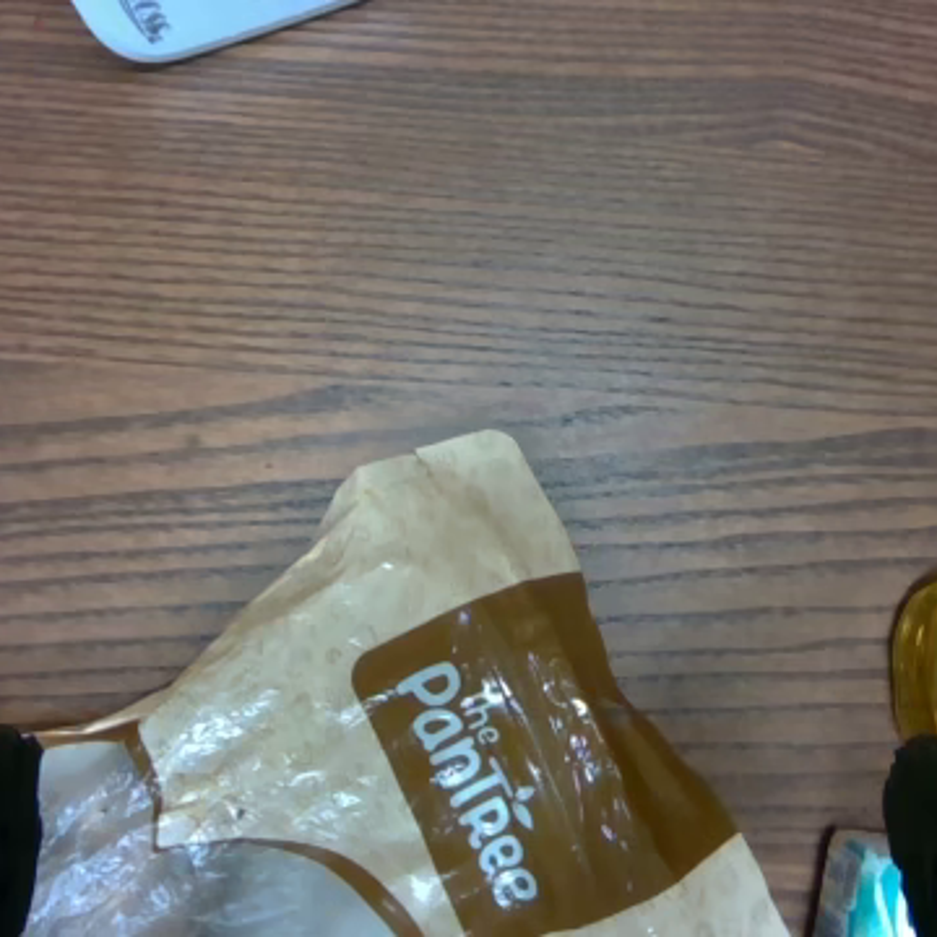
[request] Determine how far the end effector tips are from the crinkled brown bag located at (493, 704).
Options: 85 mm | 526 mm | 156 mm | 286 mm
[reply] 85 mm
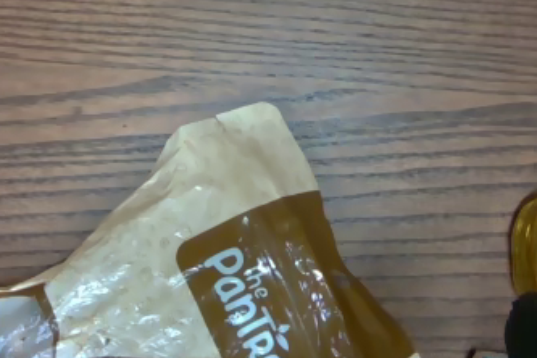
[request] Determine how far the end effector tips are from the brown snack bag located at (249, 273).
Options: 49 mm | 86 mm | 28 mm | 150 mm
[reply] 86 mm
